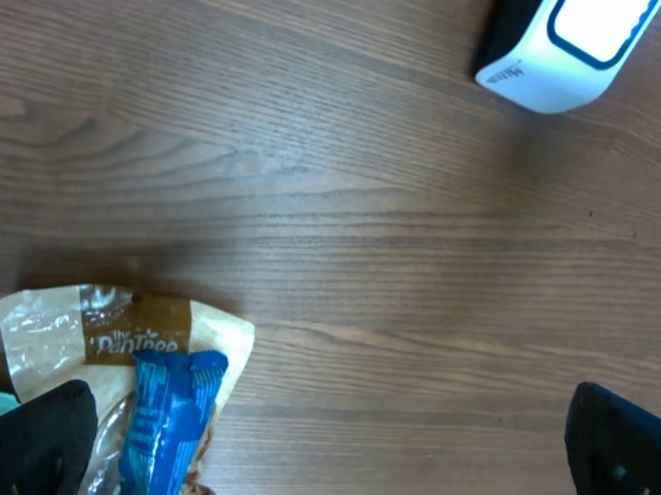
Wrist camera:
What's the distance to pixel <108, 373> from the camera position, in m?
0.287 m.
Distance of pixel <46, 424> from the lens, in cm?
7.5 cm.
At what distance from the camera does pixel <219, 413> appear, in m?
0.345 m.
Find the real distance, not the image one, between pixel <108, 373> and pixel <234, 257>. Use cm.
11.3 cm.
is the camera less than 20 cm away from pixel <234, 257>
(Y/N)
N.
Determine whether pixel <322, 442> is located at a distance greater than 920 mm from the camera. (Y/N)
N.
